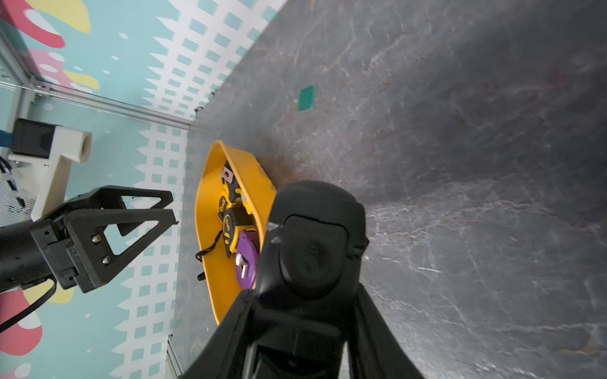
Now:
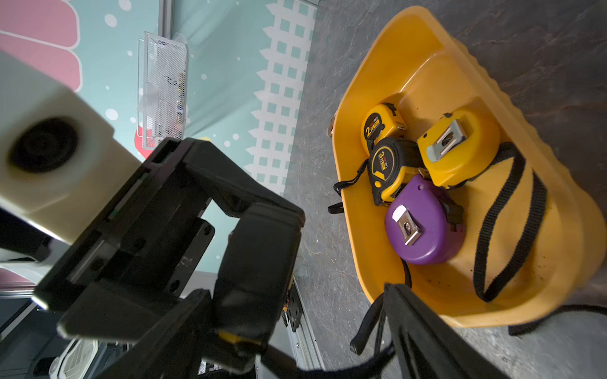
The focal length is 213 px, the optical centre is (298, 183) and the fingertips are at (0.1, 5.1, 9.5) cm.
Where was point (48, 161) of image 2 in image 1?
out of view
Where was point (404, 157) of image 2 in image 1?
[236, 220]
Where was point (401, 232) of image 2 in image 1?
[240, 271]
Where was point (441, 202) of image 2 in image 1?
[254, 242]
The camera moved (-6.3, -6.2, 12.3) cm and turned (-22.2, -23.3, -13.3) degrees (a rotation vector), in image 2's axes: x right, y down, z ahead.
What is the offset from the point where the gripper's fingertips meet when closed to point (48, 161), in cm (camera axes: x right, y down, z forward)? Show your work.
Match in image 1: out of view, so can't triangulate
Depth by eye ~ 8.0 cm
Right of the camera = (x - centre x) * depth / focal length = (48 - 298) * 8.0 / 213 = -9.4 cm
Down from the camera = (y - centre y) * depth / focal length = (161 - 183) * 8.0 / 213 = -0.8 cm
From the fingertips = (right, down, depth) - fingertips = (-9.4, -0.8, 8.0) - (0.1, 5.1, 9.5) = (-9.5, -5.9, -1.5) cm
Between the fingers? no
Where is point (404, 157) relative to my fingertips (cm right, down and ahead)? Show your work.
Match in image 1: (236, 220)
Lens distortion: small
Without the rotation = (236, 220) rotated by (22.2, 23.3, 13.3) degrees = (328, 131)
Parallax in x = 328 - 404 = -76 px
Pixels from centre = 328 - 298 = 30 px
Depth = (focal length * move right - pixels from centre * move ahead) / parallax = (213 * (-6.3) - 30 * 12.3) / (-76) = (-1341.9 - 369) / (-76) = -1710.9 / (-76) = 22.5 cm
Right of the camera = (x - centre x) * depth / focal length = (404 - 298) * 22.5 / 213 = 11.2 cm
Down from the camera = (y - centre y) * depth / focal length = (157 - 183) * 22.5 / 213 = -2.7 cm
From the fingertips = (right, down, depth) - fingertips = (11.2, -2.7, 22.5) - (0.1, 5.1, 9.5) = (11.1, -7.8, 13.0) cm
Between the fingers? no
